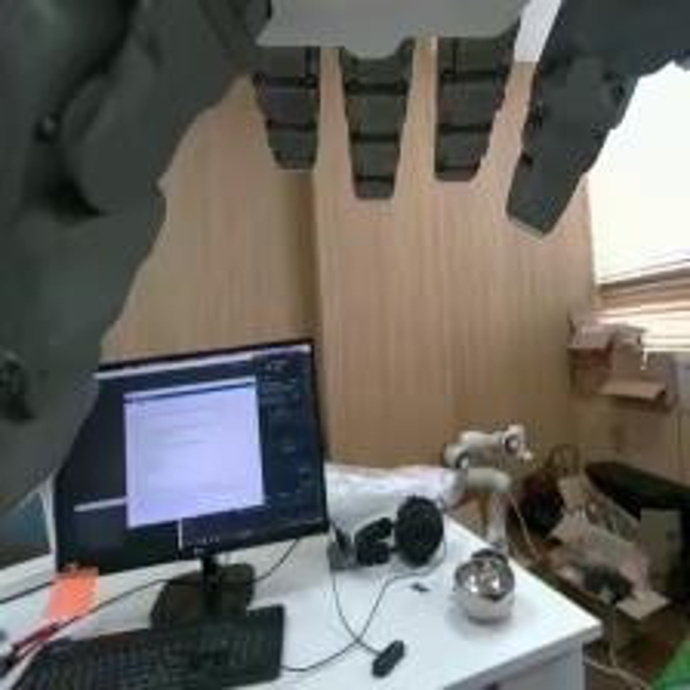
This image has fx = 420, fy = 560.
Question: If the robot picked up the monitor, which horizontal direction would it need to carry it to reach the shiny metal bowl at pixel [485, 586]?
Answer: right

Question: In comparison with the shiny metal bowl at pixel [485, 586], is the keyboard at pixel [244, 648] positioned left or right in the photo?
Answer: left

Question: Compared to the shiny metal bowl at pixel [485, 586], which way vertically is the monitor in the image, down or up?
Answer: up

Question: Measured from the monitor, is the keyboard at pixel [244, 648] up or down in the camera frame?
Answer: down

